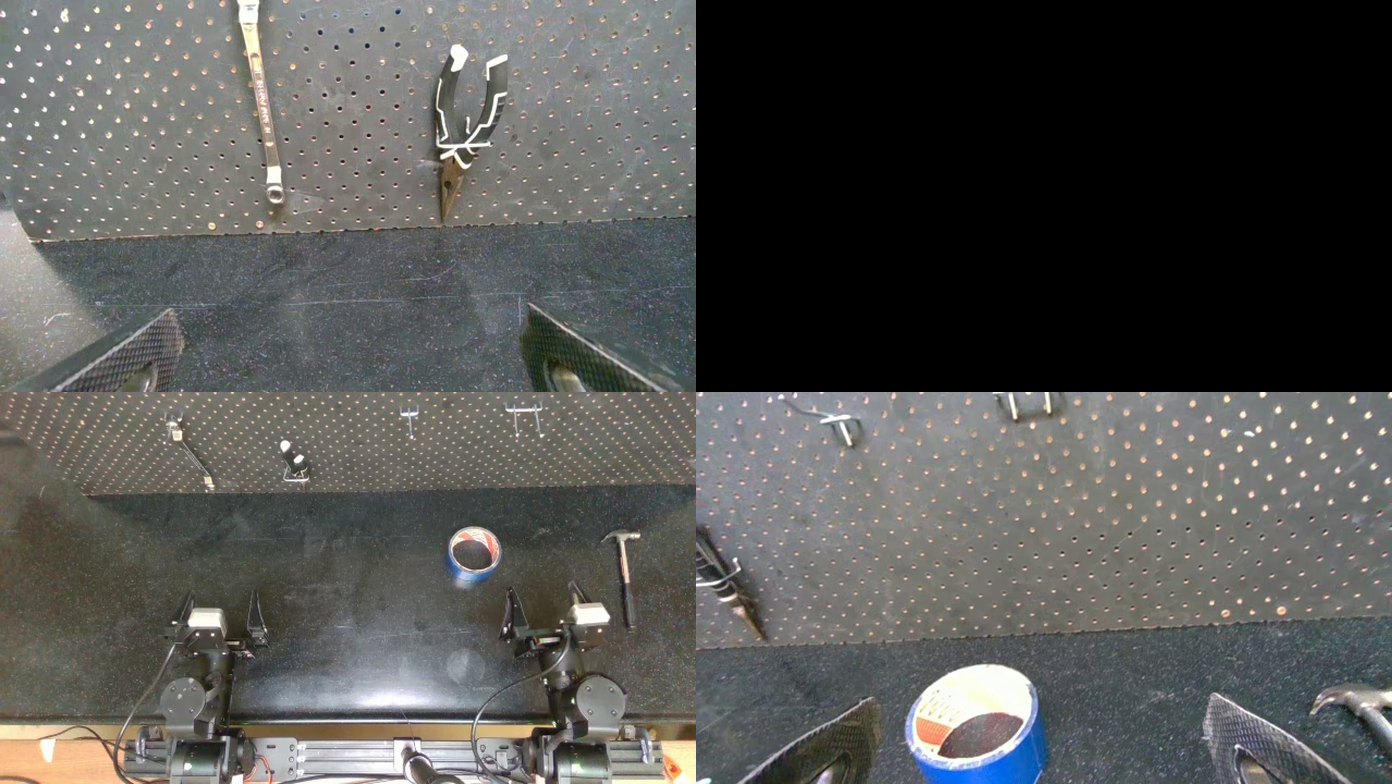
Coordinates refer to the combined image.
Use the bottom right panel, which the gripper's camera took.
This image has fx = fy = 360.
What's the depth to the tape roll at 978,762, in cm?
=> about 20.5 cm
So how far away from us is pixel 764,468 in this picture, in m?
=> about 0.341 m
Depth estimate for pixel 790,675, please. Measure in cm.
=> about 38.5 cm
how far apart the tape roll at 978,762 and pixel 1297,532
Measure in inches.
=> about 12.5 in
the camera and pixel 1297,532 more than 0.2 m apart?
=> yes
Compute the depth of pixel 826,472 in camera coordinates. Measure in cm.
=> about 33.5 cm
